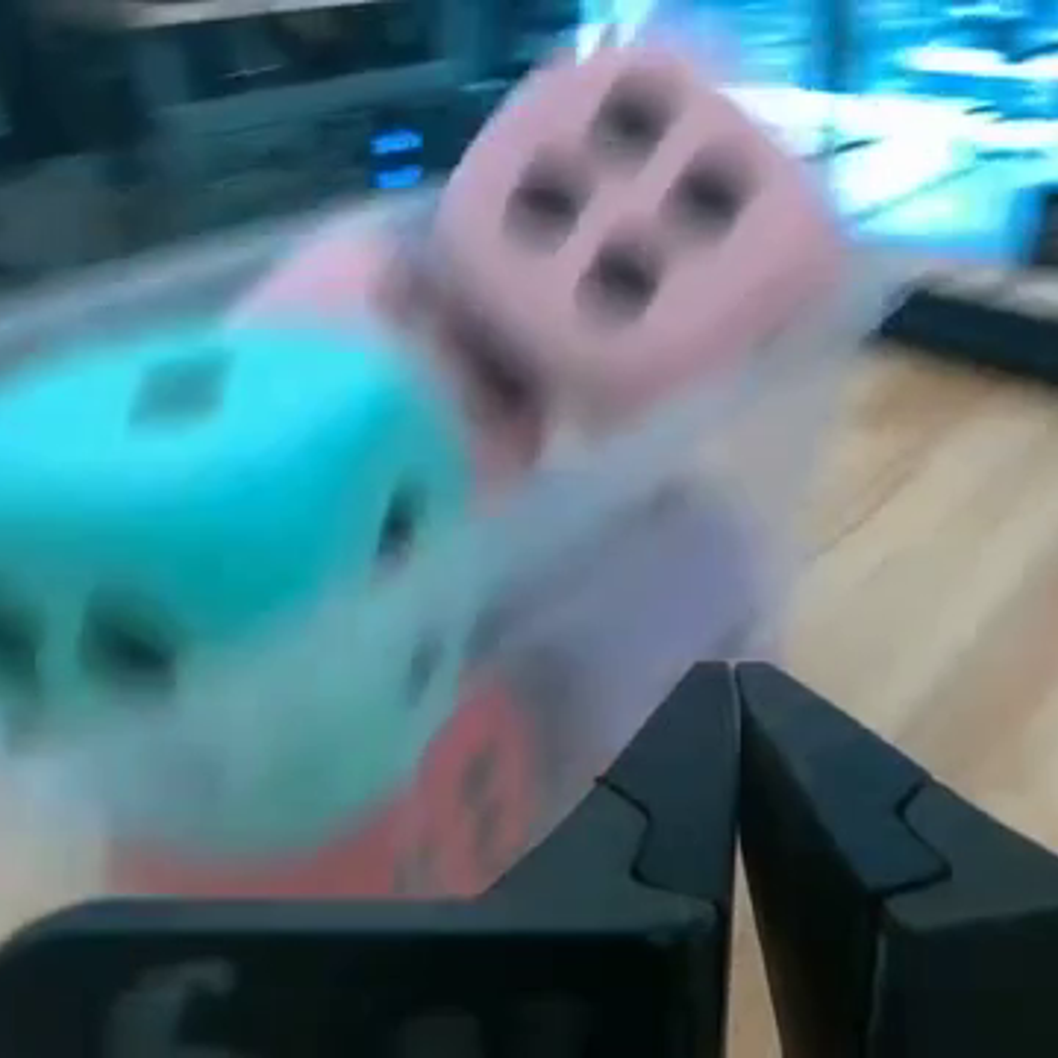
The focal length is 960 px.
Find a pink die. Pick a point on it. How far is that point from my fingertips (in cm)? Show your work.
Where the fingertips would meet: pixel (741, 704), depth: about 11.0 cm
Pink die: pixel (636, 239), depth: about 20.2 cm
Forward = object depth - fingertip depth = 20.2 - 11.0 = 9.2 cm
Right of the fingertips: about -1.4 cm
Down from the fingertips: about -8.3 cm
Total distance = sqrt(forward^2 + right^2 + down^2) = sqrt(9.2^2 + (-1.4)^2 + (-8.3)^2) = 12.5 cm
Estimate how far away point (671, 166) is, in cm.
20.3
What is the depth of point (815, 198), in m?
0.203
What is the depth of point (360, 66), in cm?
335.9
